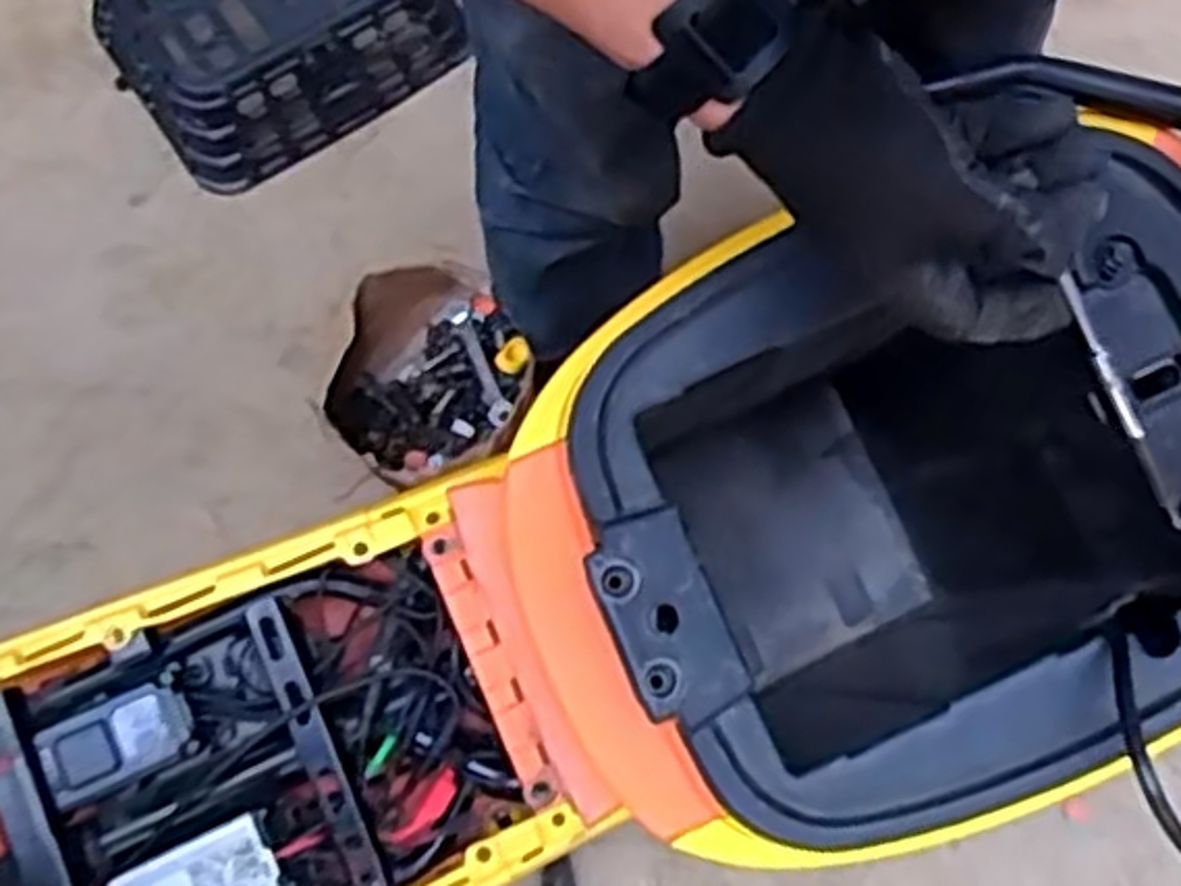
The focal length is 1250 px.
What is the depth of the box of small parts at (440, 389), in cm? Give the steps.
Edge pixels: (416, 265), (416, 485)
Physical size ~ 19.9 cm
Size in pixels = 485 - 265 = 220 px
Depth = focal length * physical size / size in pixels = 1250 * 19.9 / 220 = 113.1 cm
